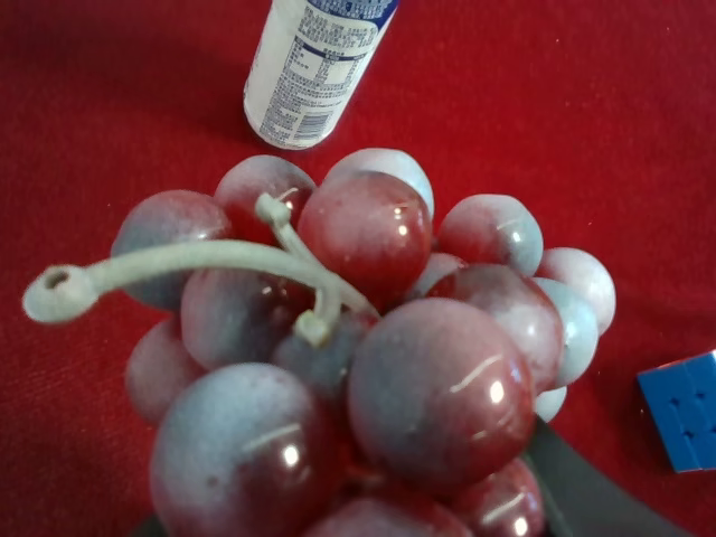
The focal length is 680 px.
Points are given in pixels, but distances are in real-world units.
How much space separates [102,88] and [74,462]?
178 mm

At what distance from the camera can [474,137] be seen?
16.15 inches

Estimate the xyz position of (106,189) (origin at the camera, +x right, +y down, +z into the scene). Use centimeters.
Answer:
(-11.8, -3.7, 31.8)

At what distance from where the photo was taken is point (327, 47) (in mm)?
285

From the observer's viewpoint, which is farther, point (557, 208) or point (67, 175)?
point (557, 208)

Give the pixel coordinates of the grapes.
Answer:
(369, 337)

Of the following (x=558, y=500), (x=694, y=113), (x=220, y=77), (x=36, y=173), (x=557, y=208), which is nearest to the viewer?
(x=558, y=500)

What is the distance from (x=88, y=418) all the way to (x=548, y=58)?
14.14 inches

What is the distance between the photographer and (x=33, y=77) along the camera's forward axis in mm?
326

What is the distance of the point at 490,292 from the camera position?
9.5 centimetres

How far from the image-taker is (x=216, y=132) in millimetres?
350

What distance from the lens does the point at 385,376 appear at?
3.01 inches

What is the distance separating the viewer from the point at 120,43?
13.79 inches

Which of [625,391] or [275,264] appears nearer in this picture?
[275,264]

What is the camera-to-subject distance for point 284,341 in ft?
0.311

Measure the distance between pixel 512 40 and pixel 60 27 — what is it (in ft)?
0.902

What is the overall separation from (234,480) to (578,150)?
408 millimetres

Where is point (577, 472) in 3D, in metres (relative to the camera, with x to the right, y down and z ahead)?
(0.026, 0.024, 0.082)
